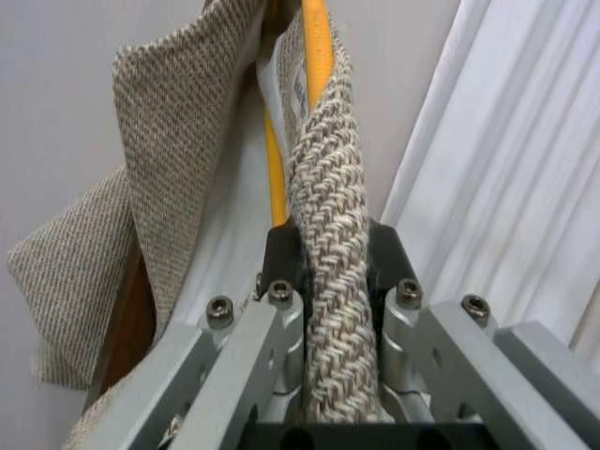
### Tell me the distance from the camera to the surface at x=312, y=37.
Roughly 0.129 metres

### From the surface at x=301, y=82, how far is the surface at x=344, y=133?
Roughly 0.042 metres

### distance camera the surface at x=344, y=133
Roughly 0.113 metres

### Depth estimate for the surface at x=337, y=108, please.
Roughly 0.116 metres

### Is the camera more than 0.3 metres away from the surface at x=301, y=82? True or false?
False

### Judging from the image, how far is the surface at x=312, y=37 from the surface at x=337, y=108?
Roughly 0.031 metres

